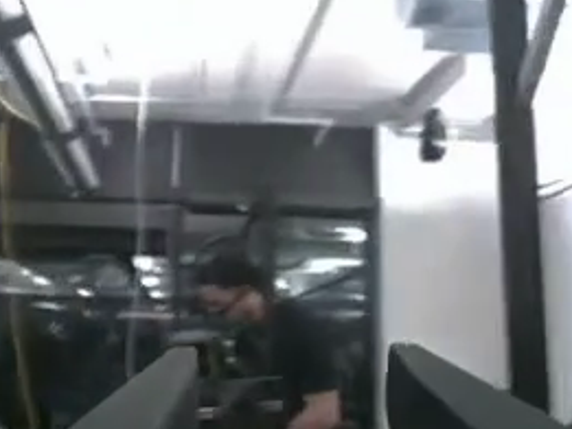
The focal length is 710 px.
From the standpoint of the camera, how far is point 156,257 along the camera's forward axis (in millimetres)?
4469

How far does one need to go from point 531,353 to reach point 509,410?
2.442 ft

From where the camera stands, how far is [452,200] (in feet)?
15.43

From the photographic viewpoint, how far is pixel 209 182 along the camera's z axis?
4654mm

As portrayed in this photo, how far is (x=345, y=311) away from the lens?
441.5cm

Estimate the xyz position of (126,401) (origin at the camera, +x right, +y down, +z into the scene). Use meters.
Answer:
(-0.019, 0.022, 0.081)

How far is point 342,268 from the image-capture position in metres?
4.50

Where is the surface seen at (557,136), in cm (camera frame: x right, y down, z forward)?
(148.0, -42.1, 403.1)

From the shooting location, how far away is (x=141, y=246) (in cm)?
446.7

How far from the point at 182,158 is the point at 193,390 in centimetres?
463.3

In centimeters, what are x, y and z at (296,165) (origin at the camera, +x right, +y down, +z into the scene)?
(6.0, -32.1, 475.9)

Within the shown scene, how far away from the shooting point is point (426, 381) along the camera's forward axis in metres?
0.09

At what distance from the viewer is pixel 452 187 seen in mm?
4726

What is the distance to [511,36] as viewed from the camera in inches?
37.31
